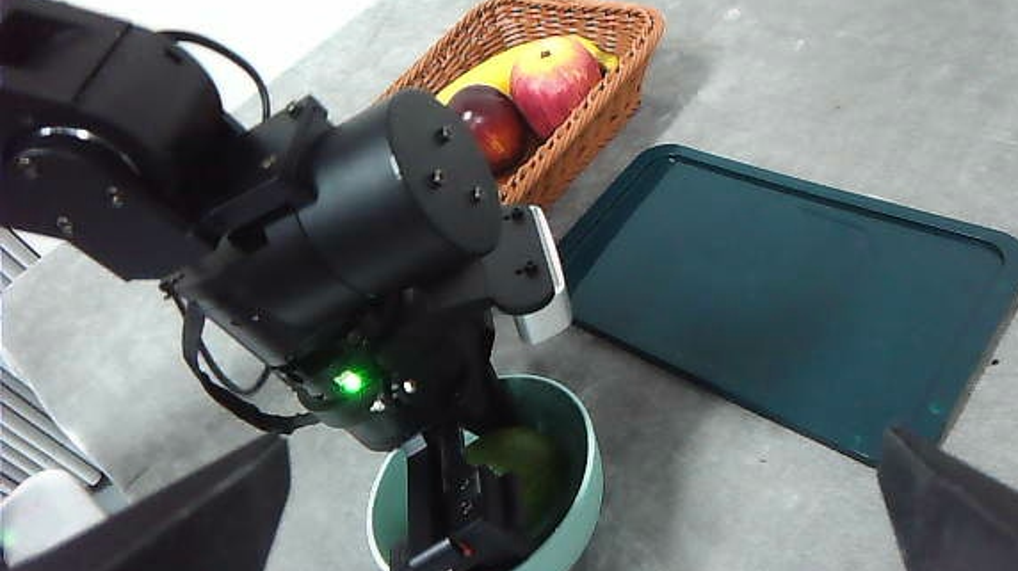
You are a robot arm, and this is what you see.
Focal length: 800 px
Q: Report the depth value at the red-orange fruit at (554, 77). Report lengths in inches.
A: Roughly 22.8 in.
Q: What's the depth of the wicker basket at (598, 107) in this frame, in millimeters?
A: Roughly 564 mm.
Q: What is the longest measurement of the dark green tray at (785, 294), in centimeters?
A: Roughly 27.0 cm.
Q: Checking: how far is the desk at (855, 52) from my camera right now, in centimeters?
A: Roughly 62.5 cm.
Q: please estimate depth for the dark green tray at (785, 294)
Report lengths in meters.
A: Roughly 0.478 m.
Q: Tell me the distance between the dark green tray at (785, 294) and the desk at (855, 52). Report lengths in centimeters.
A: Roughly 25.1 cm.
